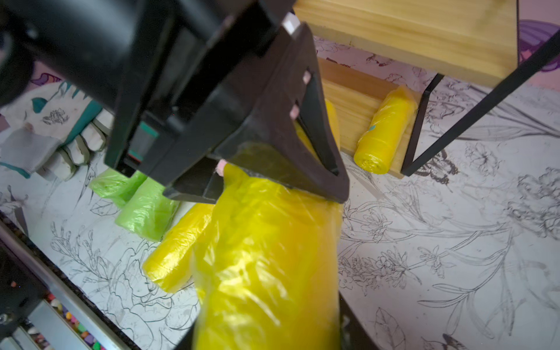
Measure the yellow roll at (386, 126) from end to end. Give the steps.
Real size ≈ 15.4 cm
Edge pixels: (366, 170), (405, 86)
Apparent size = √((405 − 366)² + (170 − 86)²) = 93 px
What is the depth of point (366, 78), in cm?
42.0
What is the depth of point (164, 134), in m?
0.06
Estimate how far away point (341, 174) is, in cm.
10.2
